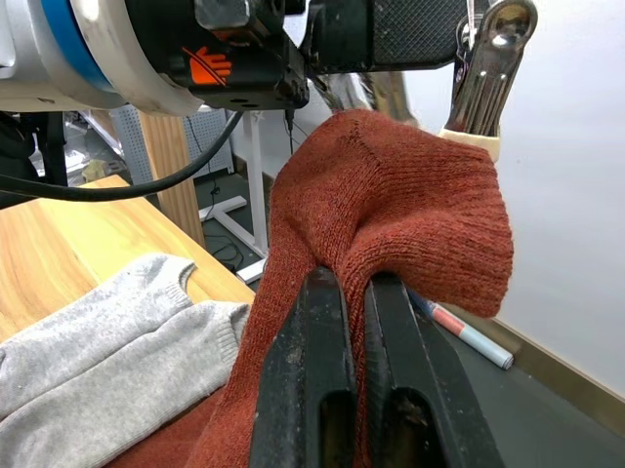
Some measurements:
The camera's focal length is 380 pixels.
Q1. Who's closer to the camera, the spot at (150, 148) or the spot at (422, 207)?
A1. Weighing the spot at (150, 148) against the spot at (422, 207) for camera distance, the nearer is the spot at (422, 207).

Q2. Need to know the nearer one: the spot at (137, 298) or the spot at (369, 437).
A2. For the spot at (137, 298) versus the spot at (369, 437), closer to the camera is the spot at (369, 437).

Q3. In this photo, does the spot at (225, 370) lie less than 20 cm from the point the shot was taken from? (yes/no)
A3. no

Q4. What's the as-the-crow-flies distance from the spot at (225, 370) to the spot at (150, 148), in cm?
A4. The segment joining the spot at (225, 370) and the spot at (150, 148) has a length of 34.1 cm.

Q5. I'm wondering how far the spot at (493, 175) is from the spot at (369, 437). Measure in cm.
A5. In the real scene, the spot at (369, 437) and the spot at (493, 175) are separated by 6.7 cm, point to point.

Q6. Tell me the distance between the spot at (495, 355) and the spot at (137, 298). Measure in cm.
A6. The spot at (495, 355) and the spot at (137, 298) sit about 96.7 cm from each other.

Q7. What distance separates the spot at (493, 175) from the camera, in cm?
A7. The distance from the camera to the spot at (493, 175) comes out to 9.4 cm.

